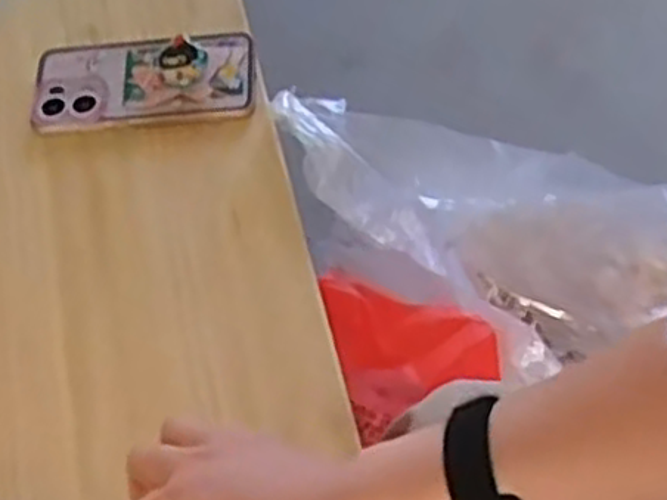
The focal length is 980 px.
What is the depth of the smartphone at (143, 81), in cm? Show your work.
Opposite edges: (34, 88), (257, 73)
Real size parallel to the image plane ~ 16.3 cm
Size in the image = sqrt((257 - 34)**2 + (88 - 73)**2) = 224 px
Depth = focal length * real size / size in the image = 980 * 16.3 / 224 = 71.3 cm
